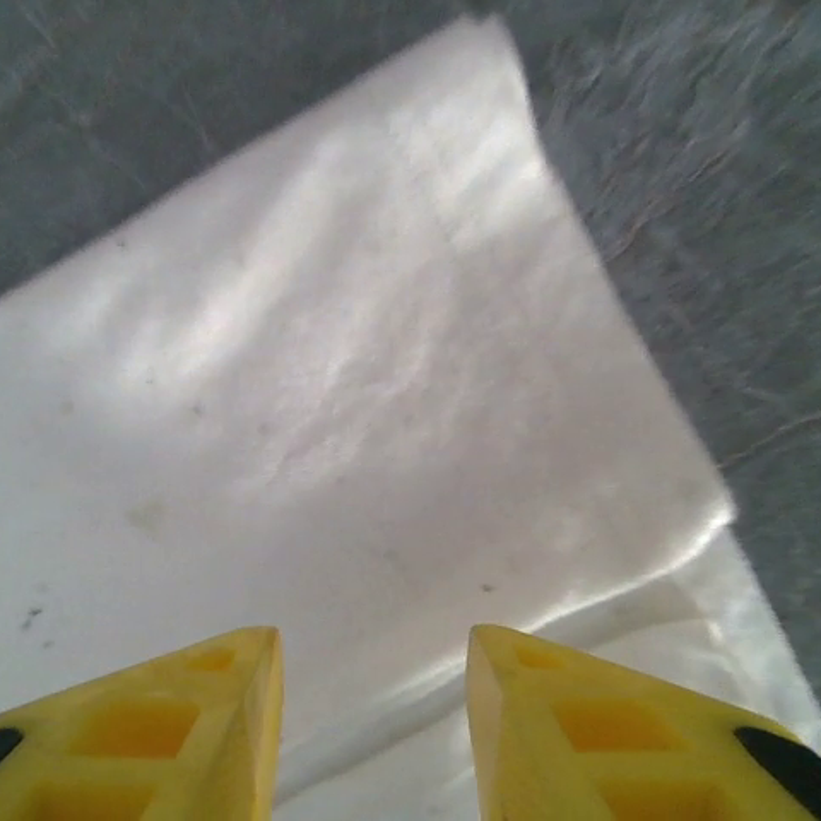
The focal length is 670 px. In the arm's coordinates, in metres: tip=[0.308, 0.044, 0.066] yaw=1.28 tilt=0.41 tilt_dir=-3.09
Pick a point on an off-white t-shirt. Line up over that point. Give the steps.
Off-white t-shirt: at (336, 394)
Going straight down, the gripper lands at: (410, 552)
Error right in the image ≈ -0.016 m
Error up in the image ≈ 0.034 m
Image right, in the arm's axes = (cos(yaw), sin(yaw)) = (cos(1.28), sin(1.28)) = (0.287, 0.958)
Image up, in the arm's axes = (-sin(yaw), cos(yaw)) = (-0.958, 0.287)
Move = error right * image right + error up * image up = -0.016 * (0.287, 0.958) + 0.034 * (-0.958, 0.287) = (-0.037, -0.006) m
Goal = tip + move = (0.308, 0.044) + (-0.037, -0.006) = (0.271, 0.038) m
Length of the move = sqrt((-0.037)^2 + (-0.006)^2) = 0.037 m
Already lined up (within 0.02 m)? 0.037 >= 0.02, so no
